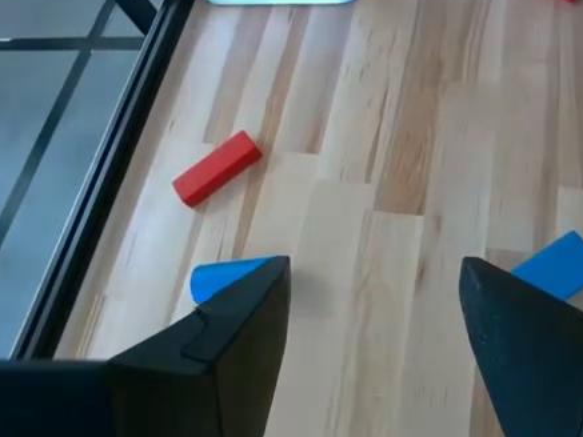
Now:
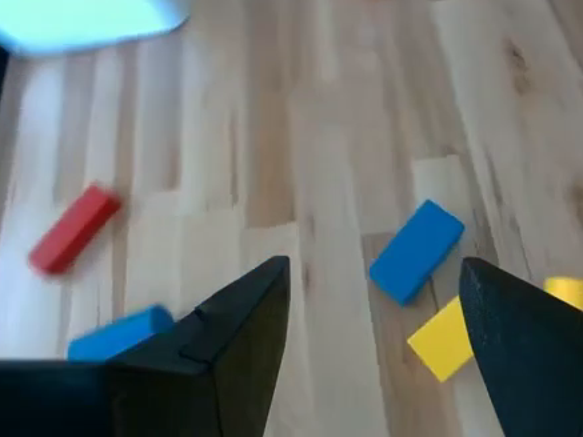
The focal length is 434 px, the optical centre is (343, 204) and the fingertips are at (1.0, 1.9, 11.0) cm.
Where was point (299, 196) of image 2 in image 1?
[431, 191]
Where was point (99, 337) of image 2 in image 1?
[214, 271]
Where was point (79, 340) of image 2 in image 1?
[199, 268]
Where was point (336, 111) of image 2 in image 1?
[490, 116]
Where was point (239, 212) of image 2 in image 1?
[370, 191]
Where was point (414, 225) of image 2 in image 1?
[551, 253]
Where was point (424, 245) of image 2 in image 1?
[557, 276]
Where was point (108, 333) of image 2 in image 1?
[222, 270]
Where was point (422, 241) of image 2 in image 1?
[555, 272]
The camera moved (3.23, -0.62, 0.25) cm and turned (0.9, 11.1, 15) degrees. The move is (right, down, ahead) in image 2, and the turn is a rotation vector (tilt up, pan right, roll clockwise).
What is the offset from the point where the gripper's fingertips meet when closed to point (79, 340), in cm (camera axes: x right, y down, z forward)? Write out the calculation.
Match in image 1: (199, 268)
Lens distortion: too large to triangulate
Estimated depth ~ 28.0 cm
Right of the camera ~ -17.3 cm
Down from the camera ~ 8.9 cm
Offset = (right, down, depth) - fingertips = (-17.3, 8.9, 28.0) - (1.0, 1.9, 11.0) = (-18.3, 7.0, 17.0) cm
Between the fingers? no
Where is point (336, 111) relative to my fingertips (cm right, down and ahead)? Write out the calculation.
Match in image 1: (490, 116)
Lens distortion: small
With the camera's turn undone = (490, 116) rotated by (-0.9, -11.1, -15) degrees = (376, 103)
Parallax in x = 376 - 336 = 40 px
Pixels from centre = 376 - 343 = 33 px
Depth = (focal length * move right - pixels from centre * move ahead) / parallax = (434 * 3.23 - 33 * 0.25) / 40 = (1401.82 - 8.25) / 40 = 1393.57 / 40 = 34.8 cm
Right of the camera = (x - centre x) * depth / focal length = (336 - 343) * 34.8 / 434 = -0.6 cm
Down from the camera = (y - centre y) * depth / focal length = (111 - 204) * 34.8 / 434 = -7.5 cm
Offset = (right, down, depth) - fingertips = (-0.6, -7.5, 34.8) - (1.0, 1.9, 11.0) = (-1.6, -9.4, 23.8) cm
Between the fingers? no
